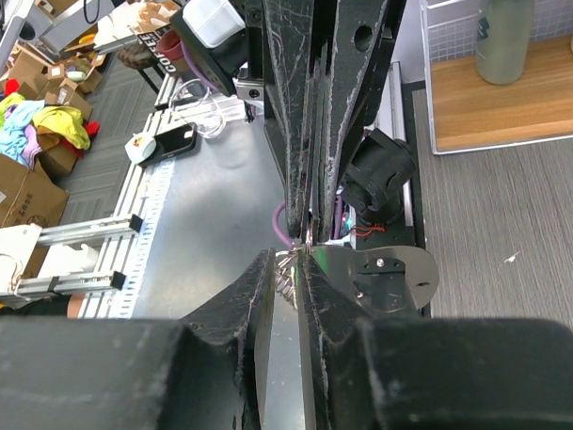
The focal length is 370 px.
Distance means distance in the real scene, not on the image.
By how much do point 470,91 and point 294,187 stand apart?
1.770 feet

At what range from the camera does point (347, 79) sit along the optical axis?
14.2 cm

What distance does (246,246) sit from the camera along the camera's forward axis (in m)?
0.601

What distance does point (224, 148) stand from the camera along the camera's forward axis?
73.8cm

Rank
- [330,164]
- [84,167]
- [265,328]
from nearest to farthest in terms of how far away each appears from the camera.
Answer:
1. [265,328]
2. [330,164]
3. [84,167]

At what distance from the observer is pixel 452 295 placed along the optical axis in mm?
451

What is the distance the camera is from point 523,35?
0.486 meters

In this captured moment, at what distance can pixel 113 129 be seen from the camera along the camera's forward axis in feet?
8.039

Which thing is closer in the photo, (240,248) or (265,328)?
(265,328)

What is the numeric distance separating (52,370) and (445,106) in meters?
0.633

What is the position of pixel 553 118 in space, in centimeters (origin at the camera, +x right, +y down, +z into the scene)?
(36.8, -13.3, 49.8)

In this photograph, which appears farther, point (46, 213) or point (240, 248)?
point (46, 213)

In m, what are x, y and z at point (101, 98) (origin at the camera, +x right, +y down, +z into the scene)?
(-1.376, -0.866, 2.736)

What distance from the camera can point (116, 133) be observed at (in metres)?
2.415

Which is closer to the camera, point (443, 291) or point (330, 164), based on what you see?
point (330, 164)

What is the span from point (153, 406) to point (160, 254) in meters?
0.669

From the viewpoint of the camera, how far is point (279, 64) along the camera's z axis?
0.143 meters

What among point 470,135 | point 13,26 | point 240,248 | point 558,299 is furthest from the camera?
point 240,248

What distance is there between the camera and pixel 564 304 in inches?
15.83

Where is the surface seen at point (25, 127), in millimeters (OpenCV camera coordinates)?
(-1607, -540, 2270)

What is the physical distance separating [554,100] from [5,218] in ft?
7.498

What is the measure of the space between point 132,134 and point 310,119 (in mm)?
2445

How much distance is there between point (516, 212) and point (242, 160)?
0.457 m
